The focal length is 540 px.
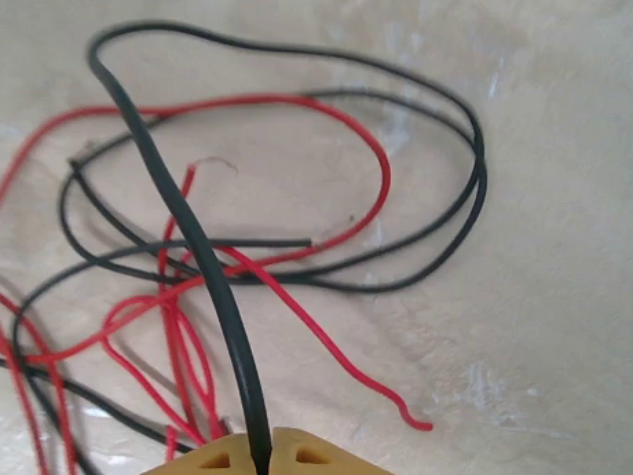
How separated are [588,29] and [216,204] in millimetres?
169

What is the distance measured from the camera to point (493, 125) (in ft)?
0.75

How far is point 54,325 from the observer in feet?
0.69

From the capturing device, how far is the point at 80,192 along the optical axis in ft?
0.74

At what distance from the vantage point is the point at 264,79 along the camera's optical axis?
236 millimetres

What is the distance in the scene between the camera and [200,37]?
0.794 feet

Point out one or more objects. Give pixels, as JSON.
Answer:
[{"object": "thin black wire", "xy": [187, 233]}]

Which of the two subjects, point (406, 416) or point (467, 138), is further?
point (467, 138)

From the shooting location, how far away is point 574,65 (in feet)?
0.77

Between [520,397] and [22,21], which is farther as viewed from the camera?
[22,21]

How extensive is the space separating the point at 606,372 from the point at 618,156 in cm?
8.4

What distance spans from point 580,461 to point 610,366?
0.04 m

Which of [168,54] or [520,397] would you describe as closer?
[520,397]

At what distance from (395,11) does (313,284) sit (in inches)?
4.89

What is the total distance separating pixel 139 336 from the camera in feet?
0.69

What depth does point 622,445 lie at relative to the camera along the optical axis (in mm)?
198

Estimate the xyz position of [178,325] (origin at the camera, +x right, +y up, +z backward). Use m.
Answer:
(-0.055, -0.035, -0.210)

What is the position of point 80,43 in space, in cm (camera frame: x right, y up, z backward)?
(-10.9, 8.9, -24.4)
